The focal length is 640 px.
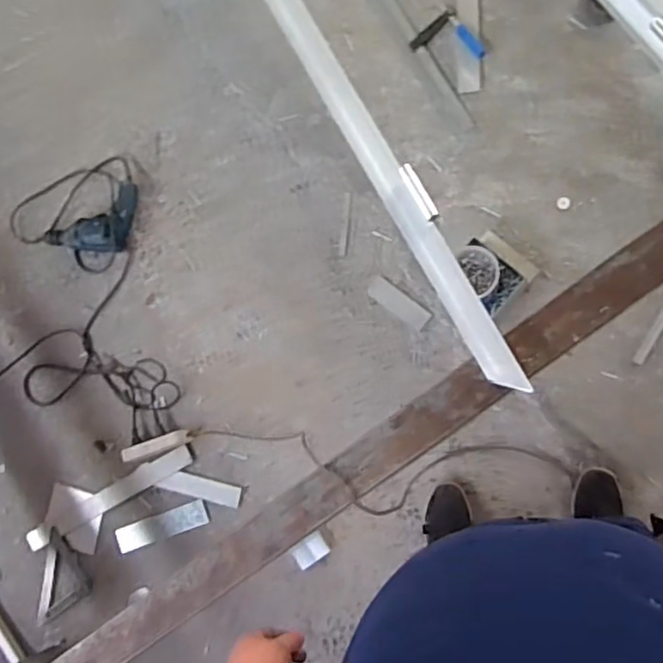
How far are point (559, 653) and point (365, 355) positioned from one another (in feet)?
3.981

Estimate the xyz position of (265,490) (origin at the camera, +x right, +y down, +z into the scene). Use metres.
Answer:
(-0.156, 0.385, 1.529)

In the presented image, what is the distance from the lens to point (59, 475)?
5.398ft

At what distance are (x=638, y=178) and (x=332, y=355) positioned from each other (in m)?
0.794

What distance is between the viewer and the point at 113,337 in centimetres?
170.4

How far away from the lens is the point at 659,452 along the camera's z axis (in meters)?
1.330

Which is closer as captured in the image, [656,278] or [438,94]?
[656,278]

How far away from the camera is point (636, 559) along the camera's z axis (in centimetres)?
41.1

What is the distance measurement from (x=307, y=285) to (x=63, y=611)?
1002mm

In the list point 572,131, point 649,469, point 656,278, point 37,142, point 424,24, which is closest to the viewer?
point 656,278

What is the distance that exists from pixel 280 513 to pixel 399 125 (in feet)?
3.210

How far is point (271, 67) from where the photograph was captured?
1.704m

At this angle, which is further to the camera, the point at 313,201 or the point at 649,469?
the point at 313,201

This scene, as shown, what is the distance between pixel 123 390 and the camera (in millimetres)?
1655

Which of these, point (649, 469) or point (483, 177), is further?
point (483, 177)

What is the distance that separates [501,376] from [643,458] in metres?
0.601

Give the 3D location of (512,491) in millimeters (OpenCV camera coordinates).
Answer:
(408, 362, 1390)

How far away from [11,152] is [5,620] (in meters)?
1.211

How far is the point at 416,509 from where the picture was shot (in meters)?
1.415

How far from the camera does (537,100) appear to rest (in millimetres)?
1501

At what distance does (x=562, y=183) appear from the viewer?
1475 millimetres

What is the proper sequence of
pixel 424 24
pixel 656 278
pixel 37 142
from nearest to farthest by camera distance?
pixel 656 278
pixel 424 24
pixel 37 142

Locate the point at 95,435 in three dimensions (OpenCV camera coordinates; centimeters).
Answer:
(-58.2, 26.6, 164.0)
